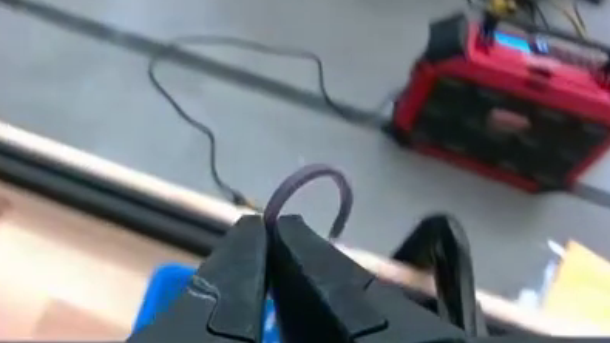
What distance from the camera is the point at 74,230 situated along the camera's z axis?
28.2cm

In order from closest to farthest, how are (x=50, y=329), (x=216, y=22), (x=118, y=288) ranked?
(x=50, y=329) < (x=118, y=288) < (x=216, y=22)

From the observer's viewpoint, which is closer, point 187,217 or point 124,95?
point 187,217

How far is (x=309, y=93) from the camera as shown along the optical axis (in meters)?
1.68

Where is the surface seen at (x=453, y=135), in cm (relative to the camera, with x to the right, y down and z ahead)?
(40.9, -10.5, 149.6)

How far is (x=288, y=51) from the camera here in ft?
5.92

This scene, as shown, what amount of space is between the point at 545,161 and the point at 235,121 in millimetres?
871

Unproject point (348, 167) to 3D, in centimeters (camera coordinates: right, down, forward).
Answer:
(11.8, -1.3, 150.3)

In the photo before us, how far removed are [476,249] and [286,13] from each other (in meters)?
1.11

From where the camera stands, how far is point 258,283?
74 millimetres

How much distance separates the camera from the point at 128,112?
57.35 inches

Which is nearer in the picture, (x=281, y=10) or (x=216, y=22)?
(x=216, y=22)

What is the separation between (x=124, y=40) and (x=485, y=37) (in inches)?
44.36

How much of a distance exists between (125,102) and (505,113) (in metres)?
1.07

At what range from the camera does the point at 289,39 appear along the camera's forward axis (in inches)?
72.96

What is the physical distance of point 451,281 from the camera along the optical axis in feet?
0.94

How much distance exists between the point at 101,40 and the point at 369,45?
0.98 m

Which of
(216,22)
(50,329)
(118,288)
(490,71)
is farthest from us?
(216,22)

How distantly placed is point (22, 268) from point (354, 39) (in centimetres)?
178.9

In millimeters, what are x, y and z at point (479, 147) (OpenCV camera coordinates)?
(481, -70, 1504)

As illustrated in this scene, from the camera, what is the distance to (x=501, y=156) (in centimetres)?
150.7

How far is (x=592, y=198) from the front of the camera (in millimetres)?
1652
